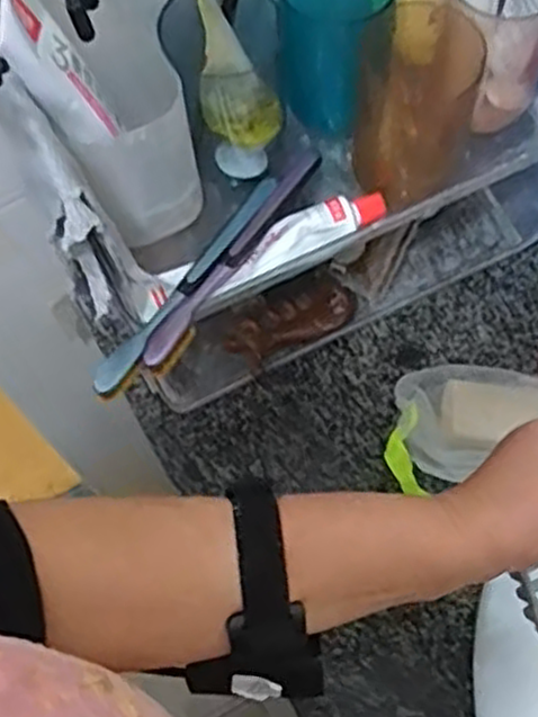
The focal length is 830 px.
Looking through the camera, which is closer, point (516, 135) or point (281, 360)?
point (516, 135)

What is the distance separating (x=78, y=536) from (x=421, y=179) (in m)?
0.321

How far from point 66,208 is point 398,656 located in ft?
1.166

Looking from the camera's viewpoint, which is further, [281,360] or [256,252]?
[281,360]

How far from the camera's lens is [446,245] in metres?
0.677

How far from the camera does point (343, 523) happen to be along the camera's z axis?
369 millimetres

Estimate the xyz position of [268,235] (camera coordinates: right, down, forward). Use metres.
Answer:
(0.001, -0.074, 0.526)

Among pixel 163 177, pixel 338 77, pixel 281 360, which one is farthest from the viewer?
pixel 281 360

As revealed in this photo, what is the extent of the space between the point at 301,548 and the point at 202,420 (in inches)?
10.96

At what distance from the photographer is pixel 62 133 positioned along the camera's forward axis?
460mm

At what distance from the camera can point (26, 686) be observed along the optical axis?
24.9cm

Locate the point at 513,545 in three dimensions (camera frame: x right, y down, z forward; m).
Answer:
(0.115, 0.088, 0.376)

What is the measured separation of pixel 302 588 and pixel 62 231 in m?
0.214

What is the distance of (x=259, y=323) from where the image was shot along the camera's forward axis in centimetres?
63.0

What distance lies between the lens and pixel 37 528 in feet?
1.124

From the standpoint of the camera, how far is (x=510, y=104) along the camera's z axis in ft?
1.808

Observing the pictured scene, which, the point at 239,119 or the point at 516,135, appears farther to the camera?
the point at 516,135

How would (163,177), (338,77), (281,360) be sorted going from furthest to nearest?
1. (281,360)
2. (338,77)
3. (163,177)

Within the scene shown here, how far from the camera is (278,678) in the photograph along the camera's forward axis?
40.2 centimetres

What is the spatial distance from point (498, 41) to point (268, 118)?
14.8cm

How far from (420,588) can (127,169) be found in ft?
0.907

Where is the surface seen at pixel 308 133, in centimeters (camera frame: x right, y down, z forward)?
(2.8, -14.7, 57.5)

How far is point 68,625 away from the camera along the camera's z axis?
1.094 ft
